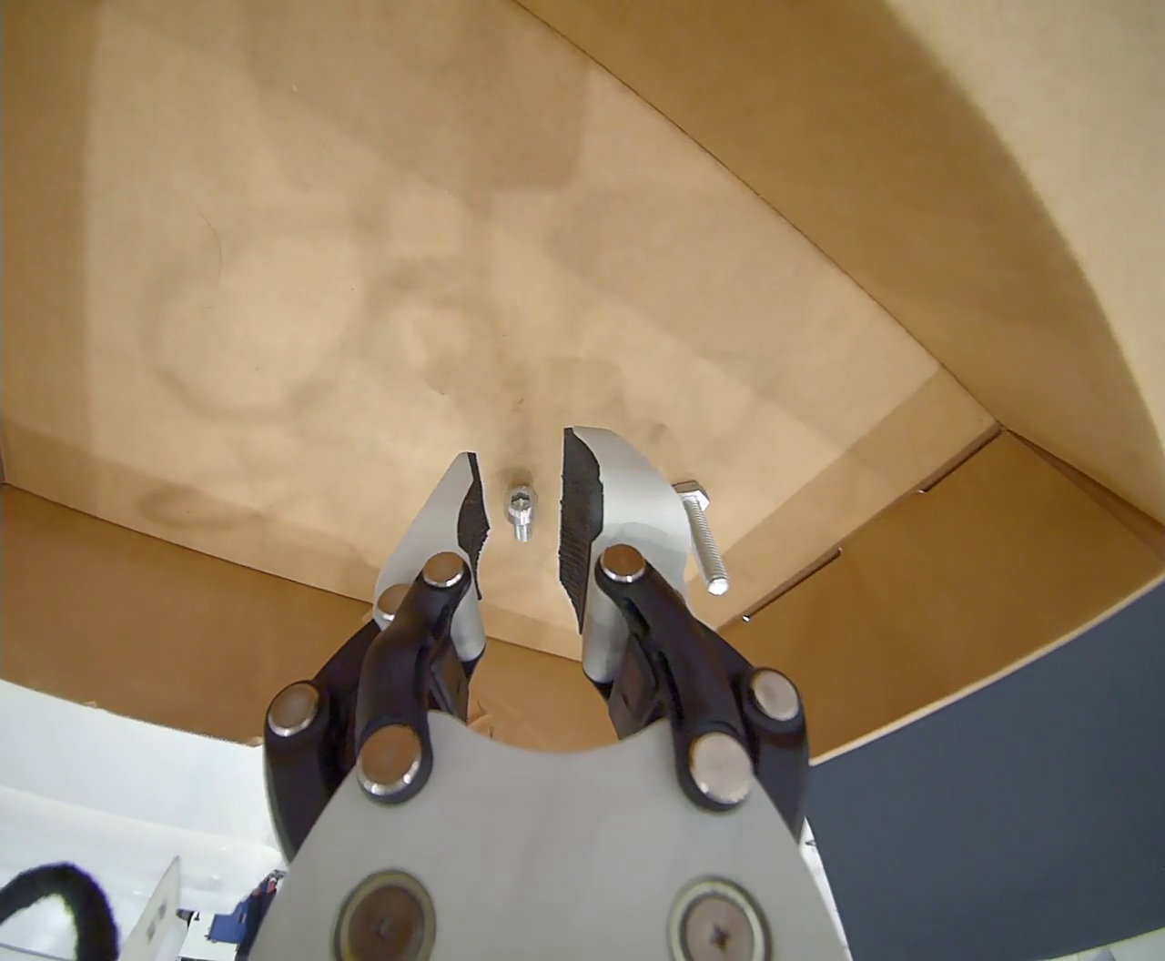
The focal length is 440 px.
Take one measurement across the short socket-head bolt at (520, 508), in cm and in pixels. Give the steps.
Real size ≈ 2.1 cm
Edge pixels: (517, 540), (523, 485)
Size in pixels = √((523 - 517)² + (540 - 485)²) = 55 px
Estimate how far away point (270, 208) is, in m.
0.100
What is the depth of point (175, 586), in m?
0.157
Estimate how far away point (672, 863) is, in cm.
4.8
